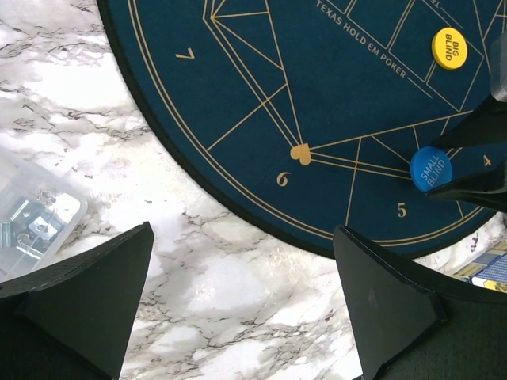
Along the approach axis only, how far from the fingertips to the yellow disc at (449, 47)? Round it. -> Around 0.30 m to go.
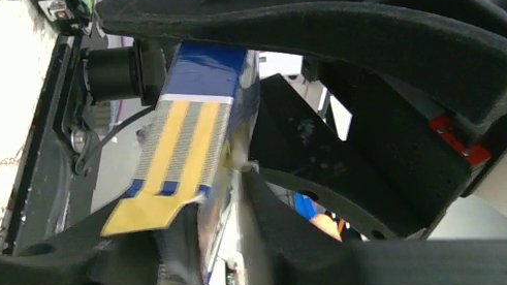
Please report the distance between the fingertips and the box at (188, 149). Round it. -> My estimate: 0.05 m.
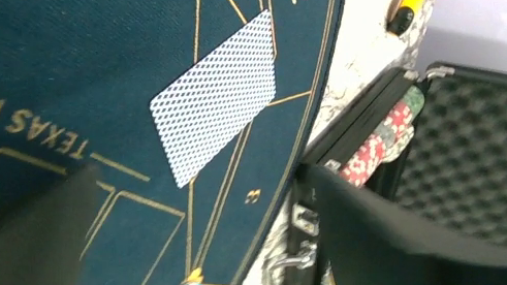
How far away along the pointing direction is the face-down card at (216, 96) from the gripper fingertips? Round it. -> Around 0.06 m to go.
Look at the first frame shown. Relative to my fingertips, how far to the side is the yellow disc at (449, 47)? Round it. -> About 0.24 m right.
